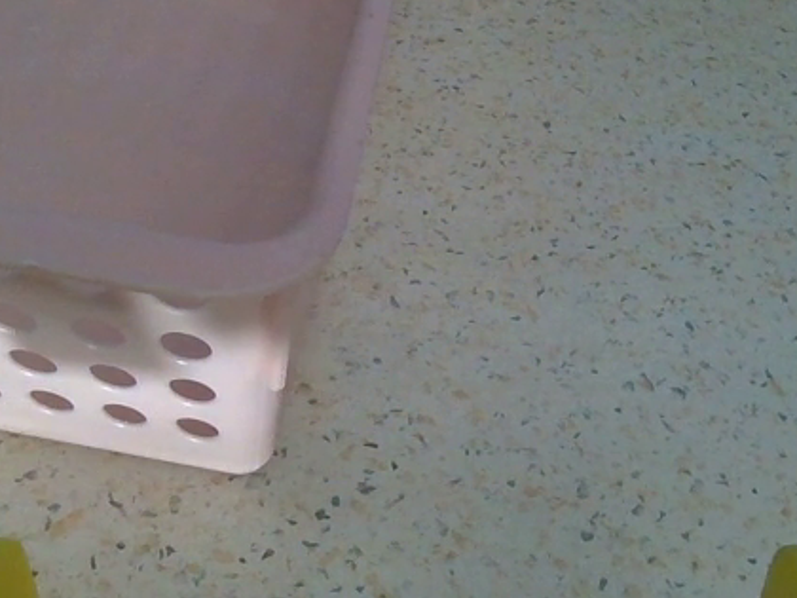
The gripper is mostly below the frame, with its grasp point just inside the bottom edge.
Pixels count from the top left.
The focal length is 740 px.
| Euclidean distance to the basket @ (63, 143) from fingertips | 191 mm |
